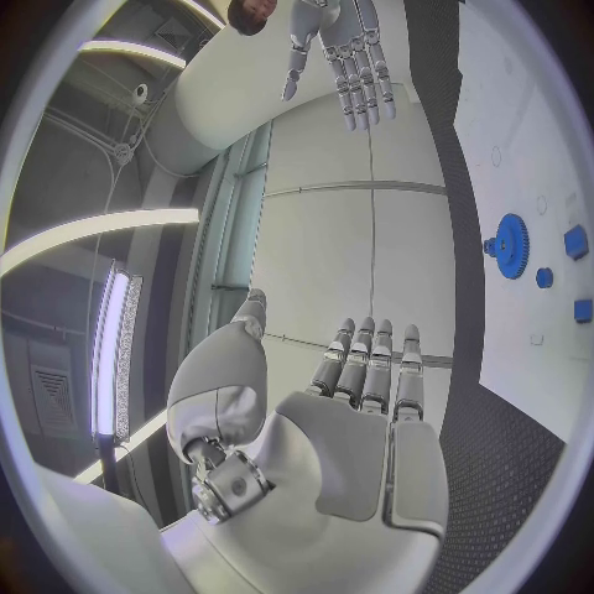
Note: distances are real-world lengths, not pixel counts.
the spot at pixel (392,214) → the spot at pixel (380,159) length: 391 mm
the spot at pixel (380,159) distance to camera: 1001 mm
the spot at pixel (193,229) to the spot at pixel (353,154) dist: 1537 mm
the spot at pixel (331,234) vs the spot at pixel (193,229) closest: The spot at pixel (331,234)
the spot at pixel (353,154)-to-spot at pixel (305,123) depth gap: 200 mm
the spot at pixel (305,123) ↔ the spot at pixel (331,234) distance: 1019 mm
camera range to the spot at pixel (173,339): 1253 mm
